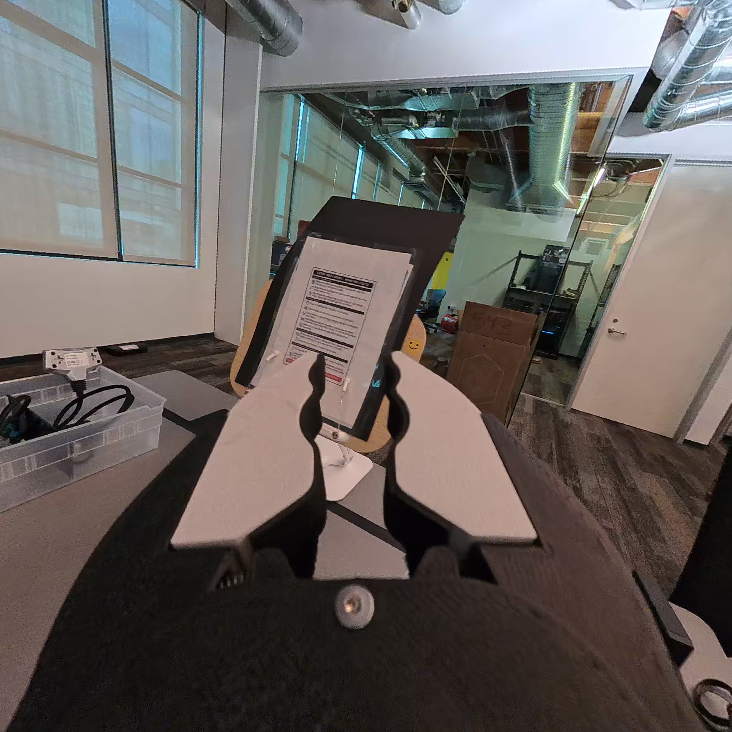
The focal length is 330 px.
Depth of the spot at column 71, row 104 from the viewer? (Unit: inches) I'd estimate 89.7 inches.
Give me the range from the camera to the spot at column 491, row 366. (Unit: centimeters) The camera is 271.4 centimeters from the spot at column 491, row 366.
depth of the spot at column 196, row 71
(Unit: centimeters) Its depth is about 293.5 centimeters.
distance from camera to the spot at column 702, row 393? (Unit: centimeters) Looks like 313.6 centimeters.
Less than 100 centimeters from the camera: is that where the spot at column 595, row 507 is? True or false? false
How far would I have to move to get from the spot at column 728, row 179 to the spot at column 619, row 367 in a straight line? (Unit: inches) About 67.5 inches.
